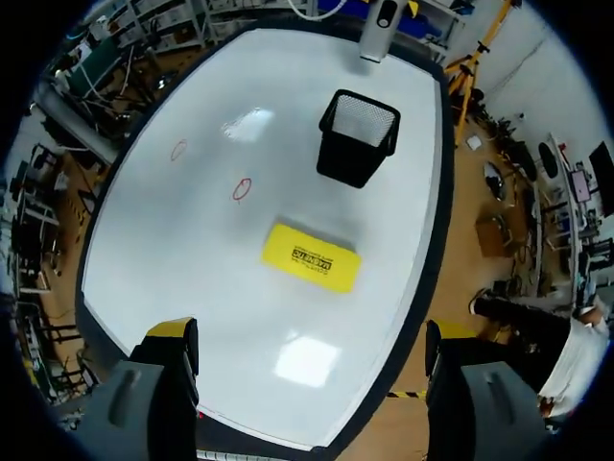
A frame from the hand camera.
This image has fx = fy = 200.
Give me the width of the yellow eraser, please.
A. 2 centimeters
B. 3 centimeters
C. 5 centimeters
C
What's the real length of the yellow eraser, longest dimension?
A. 16 centimeters
B. 11 centimeters
B
depth from camera for the yellow eraser
A. 12 centimeters
B. 23 centimeters
B
